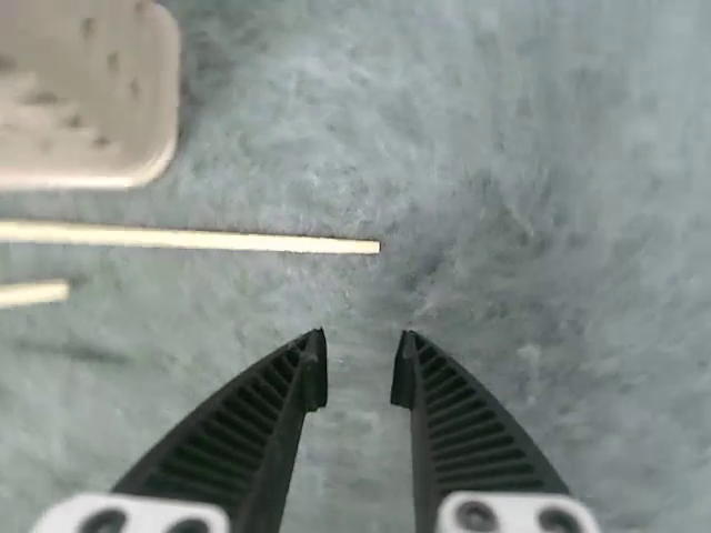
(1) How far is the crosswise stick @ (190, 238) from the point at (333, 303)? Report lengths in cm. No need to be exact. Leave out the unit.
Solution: 6
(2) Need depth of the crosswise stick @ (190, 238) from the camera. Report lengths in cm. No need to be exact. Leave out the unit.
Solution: 19
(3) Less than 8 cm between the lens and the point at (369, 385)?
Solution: No.
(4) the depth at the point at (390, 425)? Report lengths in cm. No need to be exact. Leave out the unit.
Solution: 18
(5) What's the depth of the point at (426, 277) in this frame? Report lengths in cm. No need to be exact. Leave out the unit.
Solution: 19
